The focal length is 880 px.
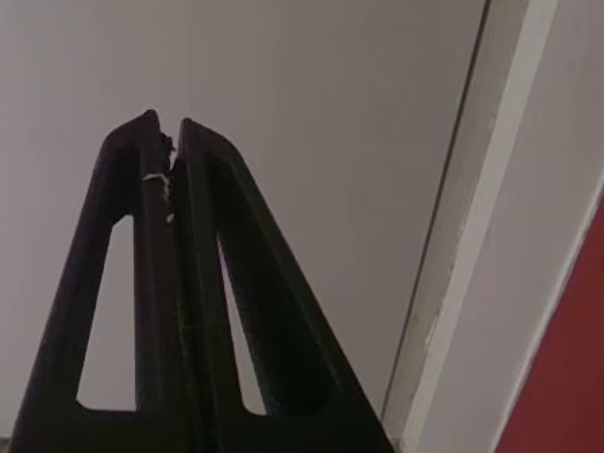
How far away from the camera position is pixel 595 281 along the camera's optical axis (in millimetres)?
870

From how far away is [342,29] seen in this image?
73.9 centimetres

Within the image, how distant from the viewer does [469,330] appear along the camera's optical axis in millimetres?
988

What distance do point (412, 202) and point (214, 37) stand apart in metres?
0.27

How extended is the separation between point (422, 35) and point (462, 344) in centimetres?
37.8

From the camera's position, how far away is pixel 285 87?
0.77 m

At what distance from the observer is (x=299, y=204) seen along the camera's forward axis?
2.865 ft

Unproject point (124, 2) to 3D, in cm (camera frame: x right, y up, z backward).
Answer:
(-14.1, 18.1, -68.8)

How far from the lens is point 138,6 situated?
2.276 ft

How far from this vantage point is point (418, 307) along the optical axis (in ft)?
3.29

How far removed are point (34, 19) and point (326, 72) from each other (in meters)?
0.25

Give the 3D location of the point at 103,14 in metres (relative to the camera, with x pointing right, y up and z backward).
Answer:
(-0.160, 0.173, -0.693)

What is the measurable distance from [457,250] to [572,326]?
0.12 meters

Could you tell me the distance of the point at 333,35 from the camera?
742mm

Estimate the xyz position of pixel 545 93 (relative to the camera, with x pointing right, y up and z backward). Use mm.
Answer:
(189, 109, -774)

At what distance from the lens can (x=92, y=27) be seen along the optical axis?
0.70 metres
